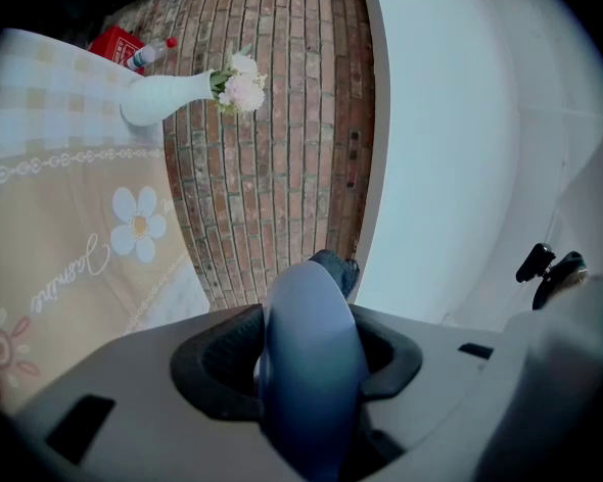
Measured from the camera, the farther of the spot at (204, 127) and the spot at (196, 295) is the spot at (196, 295).
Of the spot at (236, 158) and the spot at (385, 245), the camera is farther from the spot at (385, 245).
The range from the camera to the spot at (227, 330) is 2.7 inches.
